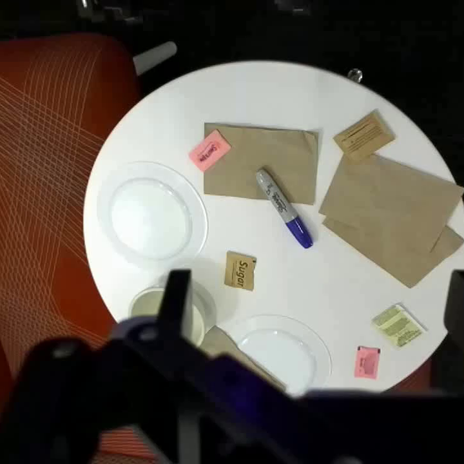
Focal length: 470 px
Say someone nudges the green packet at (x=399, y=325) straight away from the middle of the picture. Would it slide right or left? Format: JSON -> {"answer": "right"}
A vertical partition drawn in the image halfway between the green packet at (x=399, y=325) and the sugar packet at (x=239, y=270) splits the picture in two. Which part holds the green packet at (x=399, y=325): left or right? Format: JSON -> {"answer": "right"}
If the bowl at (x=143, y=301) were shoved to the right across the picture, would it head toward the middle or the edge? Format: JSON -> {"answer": "the middle"}
